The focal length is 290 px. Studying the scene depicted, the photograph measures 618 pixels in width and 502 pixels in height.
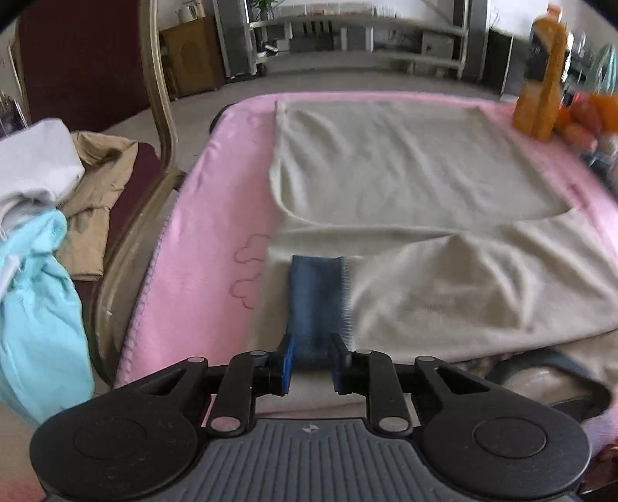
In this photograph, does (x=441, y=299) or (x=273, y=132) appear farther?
(x=273, y=132)

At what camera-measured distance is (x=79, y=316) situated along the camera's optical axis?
0.593 feet

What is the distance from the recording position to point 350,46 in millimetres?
1594

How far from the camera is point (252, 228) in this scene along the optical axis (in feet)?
0.88

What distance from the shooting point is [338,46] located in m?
1.64

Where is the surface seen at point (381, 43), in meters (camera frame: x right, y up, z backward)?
(0.540, 1.792, -1.665)

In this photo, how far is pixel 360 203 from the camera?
10.85 inches

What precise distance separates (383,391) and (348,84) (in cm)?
198.8

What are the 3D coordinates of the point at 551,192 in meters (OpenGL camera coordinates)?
(0.324, 0.108, -0.277)

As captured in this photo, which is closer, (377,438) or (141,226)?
(377,438)

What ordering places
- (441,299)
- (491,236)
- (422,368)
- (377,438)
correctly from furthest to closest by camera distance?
(491,236) → (441,299) → (422,368) → (377,438)

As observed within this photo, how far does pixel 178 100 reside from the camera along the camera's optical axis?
5.796 feet

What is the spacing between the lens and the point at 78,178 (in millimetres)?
190

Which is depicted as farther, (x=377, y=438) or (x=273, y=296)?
(x=273, y=296)

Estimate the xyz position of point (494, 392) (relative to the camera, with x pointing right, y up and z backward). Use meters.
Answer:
(0.052, -0.034, -0.064)

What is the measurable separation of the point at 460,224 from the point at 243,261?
20.7 centimetres

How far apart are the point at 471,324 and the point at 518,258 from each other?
10.4 centimetres

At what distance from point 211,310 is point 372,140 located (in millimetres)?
301

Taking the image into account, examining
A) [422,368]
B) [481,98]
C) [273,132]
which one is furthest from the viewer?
[481,98]

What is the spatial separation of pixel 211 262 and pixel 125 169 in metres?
0.17

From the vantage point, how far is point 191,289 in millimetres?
230

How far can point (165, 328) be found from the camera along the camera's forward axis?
0.21 m
